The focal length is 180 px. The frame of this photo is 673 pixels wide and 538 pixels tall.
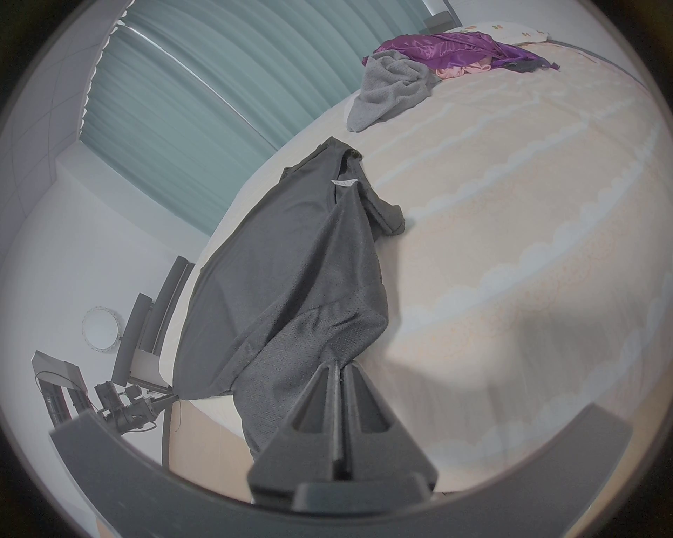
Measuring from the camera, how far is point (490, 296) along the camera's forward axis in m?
0.081

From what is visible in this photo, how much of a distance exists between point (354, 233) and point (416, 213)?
0.057m

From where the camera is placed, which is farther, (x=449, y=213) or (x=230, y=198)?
(x=230, y=198)

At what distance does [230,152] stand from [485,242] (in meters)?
1.990

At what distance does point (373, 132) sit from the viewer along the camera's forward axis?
27.5cm

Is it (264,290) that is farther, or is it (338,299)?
(264,290)

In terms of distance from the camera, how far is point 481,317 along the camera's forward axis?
79mm

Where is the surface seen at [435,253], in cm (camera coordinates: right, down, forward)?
(6.7, -1.1, 11.4)

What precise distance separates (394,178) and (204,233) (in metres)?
2.826

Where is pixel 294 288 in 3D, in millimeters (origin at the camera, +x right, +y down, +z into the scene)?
(-32, 15, 138)

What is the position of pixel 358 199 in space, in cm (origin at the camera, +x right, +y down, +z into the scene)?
(1.8, -5.5, 13.8)

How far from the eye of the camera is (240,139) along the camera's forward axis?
4.215 feet

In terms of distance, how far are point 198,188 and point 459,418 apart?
2.458 metres

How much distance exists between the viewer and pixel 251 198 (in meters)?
0.637

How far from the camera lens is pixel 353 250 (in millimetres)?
129

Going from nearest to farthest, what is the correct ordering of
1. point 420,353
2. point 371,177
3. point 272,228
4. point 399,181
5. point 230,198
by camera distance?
point 420,353
point 399,181
point 371,177
point 272,228
point 230,198

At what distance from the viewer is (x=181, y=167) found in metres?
1.403

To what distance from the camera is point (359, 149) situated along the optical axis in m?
0.270

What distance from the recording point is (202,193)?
170.2cm

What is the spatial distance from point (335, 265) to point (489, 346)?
0.354 ft

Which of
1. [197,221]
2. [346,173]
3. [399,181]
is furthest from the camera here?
[197,221]

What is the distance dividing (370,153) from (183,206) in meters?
2.595

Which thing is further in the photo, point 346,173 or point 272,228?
point 272,228
